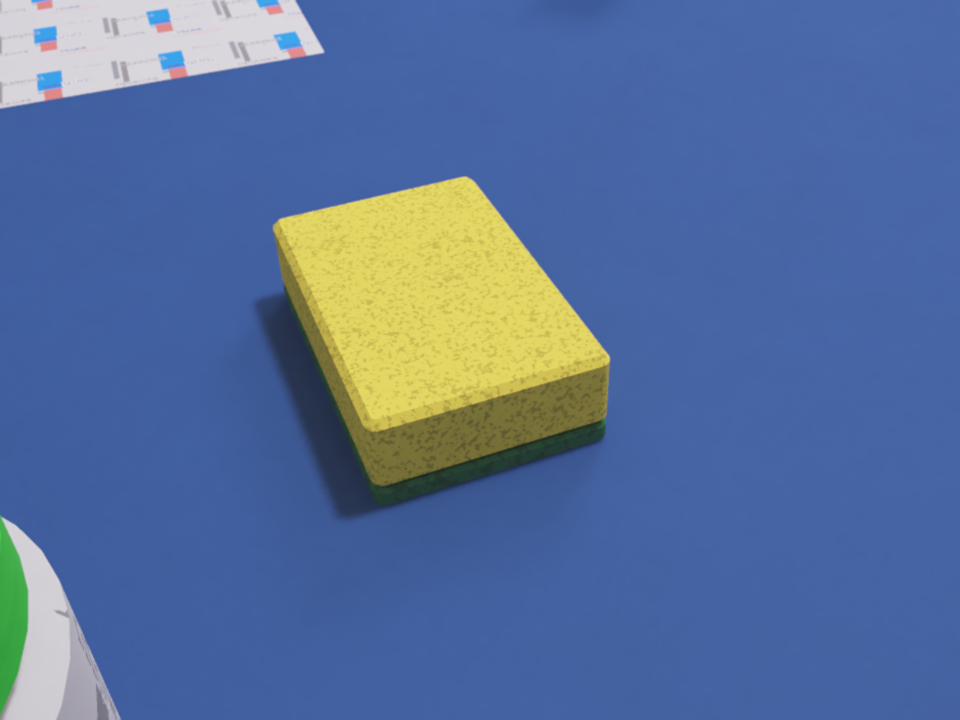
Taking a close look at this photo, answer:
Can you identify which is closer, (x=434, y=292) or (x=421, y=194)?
(x=434, y=292)

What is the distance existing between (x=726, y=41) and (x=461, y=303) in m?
0.250

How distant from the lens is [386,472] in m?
0.261

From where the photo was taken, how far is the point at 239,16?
509 mm

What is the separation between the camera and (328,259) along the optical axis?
0.992 ft

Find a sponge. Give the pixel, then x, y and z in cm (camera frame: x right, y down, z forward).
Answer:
[439, 338], at (-1.0, -0.5, 27.4)

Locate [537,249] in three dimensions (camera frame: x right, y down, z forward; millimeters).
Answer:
(19, -36, 353)

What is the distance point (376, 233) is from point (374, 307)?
0.035 metres

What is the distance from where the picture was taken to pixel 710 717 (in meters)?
0.221

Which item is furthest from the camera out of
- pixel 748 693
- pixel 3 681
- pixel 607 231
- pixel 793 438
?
pixel 607 231

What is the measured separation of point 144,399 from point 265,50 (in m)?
0.230

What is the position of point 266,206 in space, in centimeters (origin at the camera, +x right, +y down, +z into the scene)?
(-7.5, -5.4, 37.9)

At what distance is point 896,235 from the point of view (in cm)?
35.3

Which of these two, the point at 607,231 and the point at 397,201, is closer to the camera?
the point at 397,201

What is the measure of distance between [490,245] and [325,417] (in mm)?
67

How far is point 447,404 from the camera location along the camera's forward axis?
0.256 metres

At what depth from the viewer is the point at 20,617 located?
0.426ft

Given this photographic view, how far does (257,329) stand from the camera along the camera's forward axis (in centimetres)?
32.5
